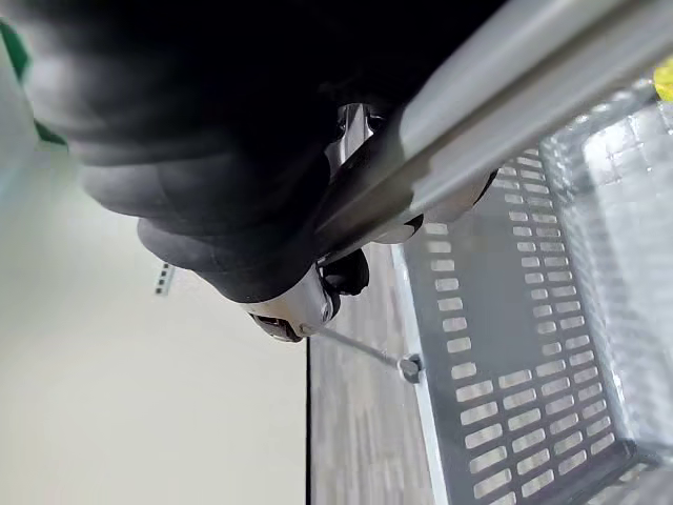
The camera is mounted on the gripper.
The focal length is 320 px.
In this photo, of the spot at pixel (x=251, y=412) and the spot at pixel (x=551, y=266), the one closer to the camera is the spot at pixel (x=551, y=266).
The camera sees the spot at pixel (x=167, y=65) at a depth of 42 millimetres.
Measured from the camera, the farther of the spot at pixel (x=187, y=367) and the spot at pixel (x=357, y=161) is the spot at pixel (x=187, y=367).
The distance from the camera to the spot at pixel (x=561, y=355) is 248 millimetres.
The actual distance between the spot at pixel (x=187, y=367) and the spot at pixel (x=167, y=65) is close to 2521 millimetres.
